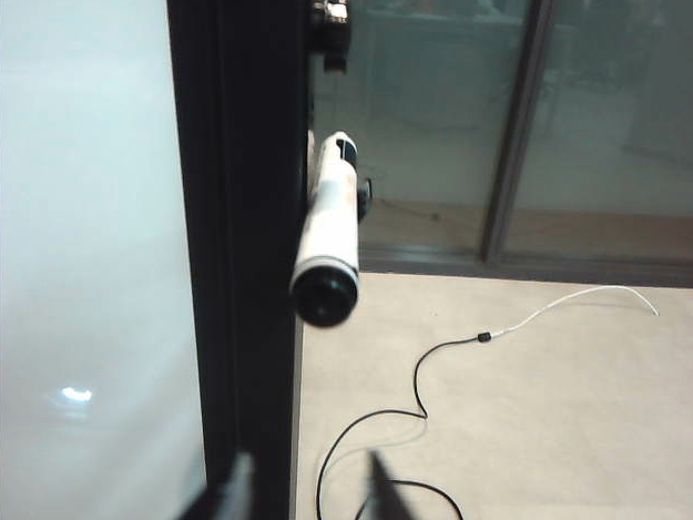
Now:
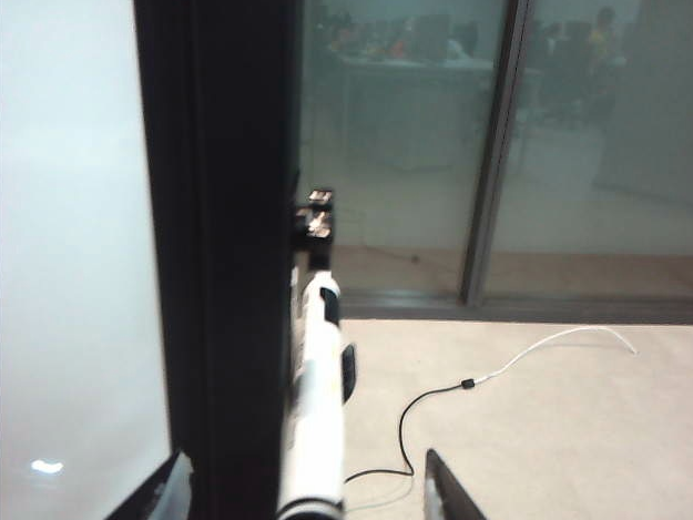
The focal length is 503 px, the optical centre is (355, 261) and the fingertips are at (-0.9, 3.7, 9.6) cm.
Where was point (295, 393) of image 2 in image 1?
[312, 203]
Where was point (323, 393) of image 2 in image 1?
[339, 200]
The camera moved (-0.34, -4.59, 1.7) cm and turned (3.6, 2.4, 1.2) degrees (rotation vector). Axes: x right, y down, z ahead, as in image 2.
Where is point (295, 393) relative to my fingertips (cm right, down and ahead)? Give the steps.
Same point in image 1: (312, 203)
Lens distortion: small
Corrected for the turn = (312, 203) rotated by (-3.6, -2.4, -1.2) degrees = (290, 236)
Parallax in y = 236 - 393 = -157 px
Pixels from centre = 236 - 261 = -25 px
Depth = (focal length × move down - pixels from centre × move ahead) / parallax = (503 × (-4.59) - (-25) × 1.7) / (-157) = (-2308.77 - (-42.5)) / (-157) = -2266.27 / (-157) = 14.4 cm
Right of the camera = (x - centre x) × depth / focal length = (295 - 355) × 14.4 / 503 = -1.7 cm
Down from the camera = (y - centre y) × depth / focal length = (393 - 261) × 14.4 / 503 = 3.8 cm
From the fingertips = (right, down, depth) - fingertips = (-1.7, 3.8, 14.4) - (-0.9, 3.7, 9.6) = (-0.8, 0.1, 4.8) cm
Is that point where the fingertips would close? no
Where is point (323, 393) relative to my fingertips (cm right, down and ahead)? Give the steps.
Same point in image 1: (339, 200)
Lens distortion: small
Corrected for the turn = (339, 200) rotated by (-3.6, -2.4, -1.2) degrees = (317, 232)
Parallax in y = 232 - 393 = -161 px
Pixels from centre = 232 - 261 = -29 px
Depth = (focal length × move down - pixels from centre × move ahead) / parallax = (503 × (-4.59) - (-29) × 1.7) / (-161) = (-2308.77 - (-49.3)) / (-161) = -2259.47 / (-161) = 14.0 cm
Right of the camera = (x - centre x) × depth / focal length = (323 - 355) × 14.0 / 503 = -0.9 cm
Down from the camera = (y - centre y) × depth / focal length = (393 - 261) × 14.0 / 503 = 3.7 cm
From the fingertips = (right, down, depth) - fingertips = (-0.9, 3.7, 14.0) - (-0.9, 3.7, 9.6) = (0.0, 0.0, 4.4) cm
Is that point where the fingertips would close? no
